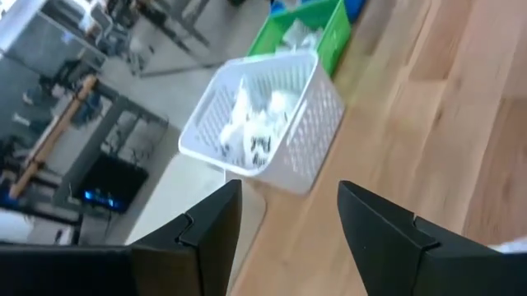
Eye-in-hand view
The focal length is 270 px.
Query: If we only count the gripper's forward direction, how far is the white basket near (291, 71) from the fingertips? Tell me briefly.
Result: About 243 millimetres along the axis.
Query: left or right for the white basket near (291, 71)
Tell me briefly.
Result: My answer: right.
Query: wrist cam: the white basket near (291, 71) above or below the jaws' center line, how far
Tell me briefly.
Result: Estimate: 35 millimetres up.
